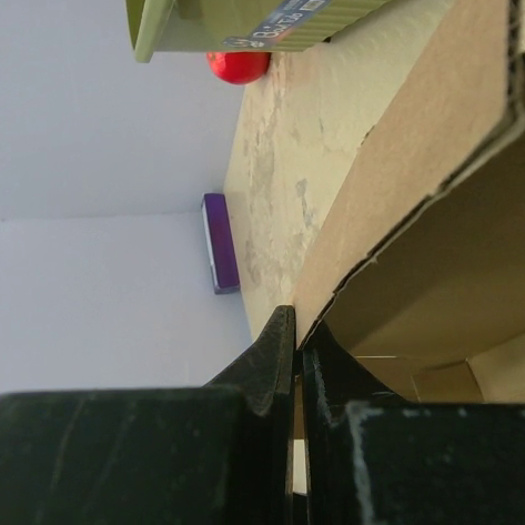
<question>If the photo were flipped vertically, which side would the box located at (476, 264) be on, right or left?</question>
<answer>right</answer>
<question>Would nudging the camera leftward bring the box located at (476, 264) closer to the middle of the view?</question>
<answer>no</answer>
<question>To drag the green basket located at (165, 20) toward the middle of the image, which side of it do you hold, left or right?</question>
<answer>right</answer>
